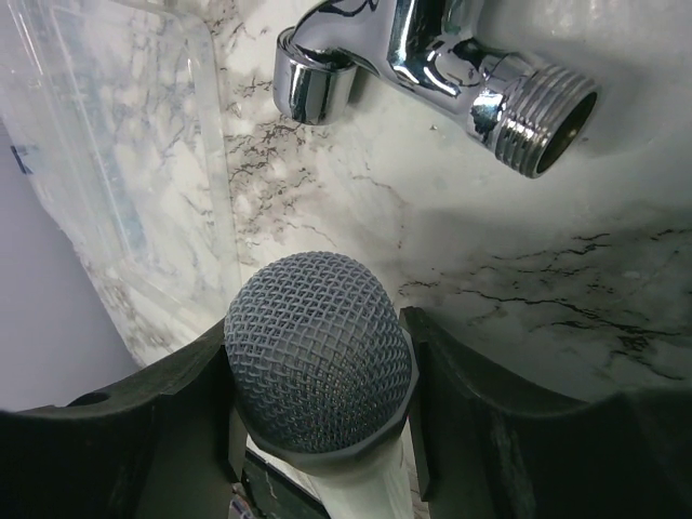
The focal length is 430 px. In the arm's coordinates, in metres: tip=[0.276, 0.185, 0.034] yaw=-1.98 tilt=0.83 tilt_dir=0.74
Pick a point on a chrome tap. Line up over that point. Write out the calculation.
Chrome tap: pixel (524, 107)
Where the gripper would land: (372, 292)
Error right in the picture: about 0.055 m
Error up in the picture: about 0.079 m
Picture right, in the arm's axes = (cos(yaw), sin(yaw)) = (cos(-1.98), sin(-1.98)) = (-0.398, -0.917)
Picture up, in the arm's axes = (-sin(yaw), cos(yaw)) = (0.917, -0.398)
Move = error right * picture right + error up * picture up = 0.055 * (-0.398, -0.917) + 0.079 * (0.917, -0.398) = (0.051, -0.082) m
Goal = tip + move = (0.276, 0.185) + (0.051, -0.082) = (0.327, 0.103) m
Distance to move = sqrt(0.051^2 + (-0.082)^2) = 0.097 m
Already lined up (within 0.02 m)? 0.097 >= 0.02, so no
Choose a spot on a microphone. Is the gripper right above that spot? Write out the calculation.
Microphone: pixel (322, 361)
Where the gripper would land: (372, 292)
Error right in the picture: about 0.033 m, ignoring height (the point only appears left of the landing spot because of the viewpoint)
Error up in the picture: about 0.025 m, ignoring height (the point only appears below the landing spot because of the viewpoint)
Picture right, in the arm's axes = (cos(yaw), sin(yaw)) = (cos(-1.98), sin(-1.98)) = (-0.398, -0.917)
Picture up, in the arm's axes = (-sin(yaw), cos(yaw)) = (0.917, -0.398)
Move = error right * picture right + error up * picture up = 0.033 * (-0.398, -0.917) + 0.025 * (0.917, -0.398) = (0.010, -0.040) m
Goal = tip + move = (0.276, 0.185) + (0.010, -0.040) = (0.286, 0.145) m
Distance to move = sqrt(0.010^2 + (-0.040)^2) = 0.041 m
Lined up (within 0.02 m)? 0.041 >= 0.02, so no
